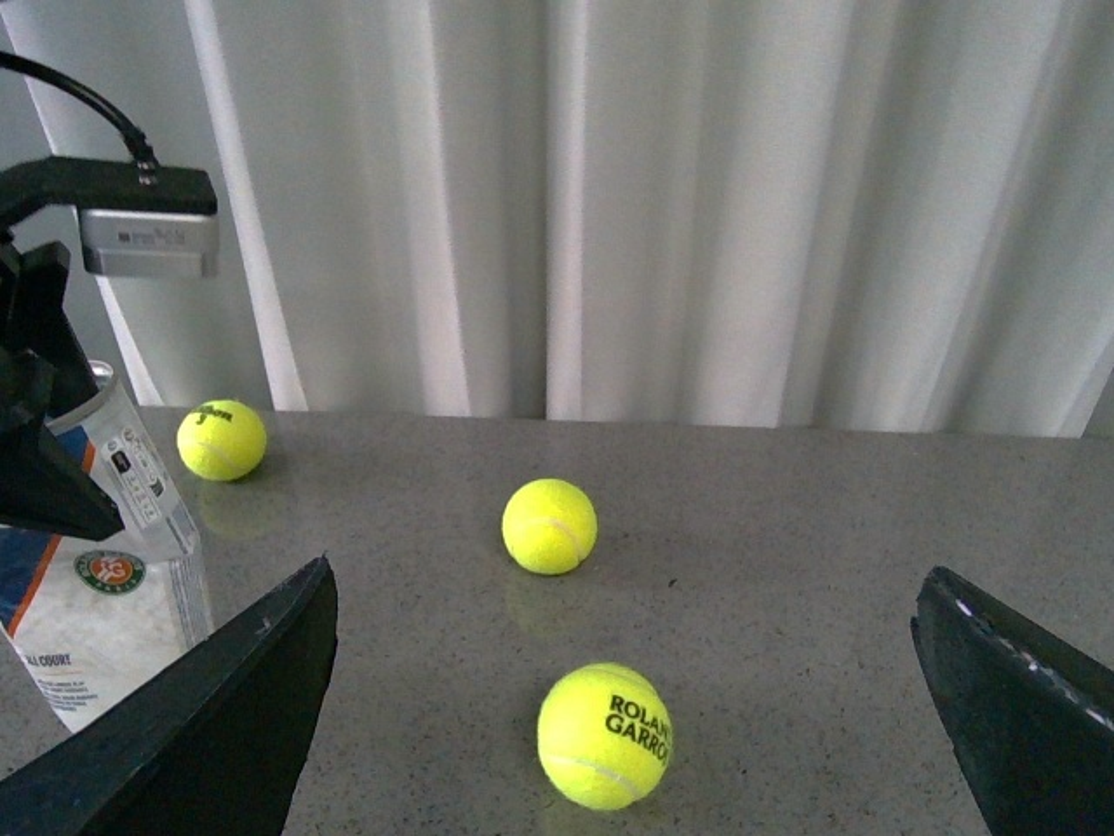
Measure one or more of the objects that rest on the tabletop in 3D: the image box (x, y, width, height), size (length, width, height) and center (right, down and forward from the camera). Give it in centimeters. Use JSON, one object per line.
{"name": "yellow tennis ball", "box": [538, 664, 136, 146], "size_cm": [5.9, 5.3, 6.4], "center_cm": [2.2, 16.7, 34.0]}

